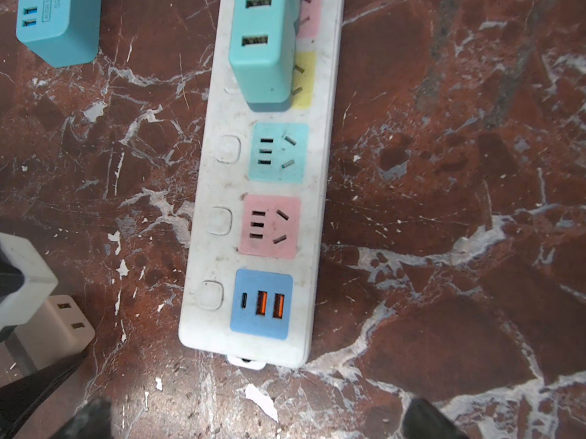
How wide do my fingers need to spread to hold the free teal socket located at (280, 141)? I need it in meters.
approximately 0.033 meters
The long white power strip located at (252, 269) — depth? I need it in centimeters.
approximately 18.3 centimeters
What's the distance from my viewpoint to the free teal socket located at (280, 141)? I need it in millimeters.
approximately 187 millimeters
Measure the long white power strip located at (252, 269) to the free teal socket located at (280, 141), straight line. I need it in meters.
approximately 0.074 meters
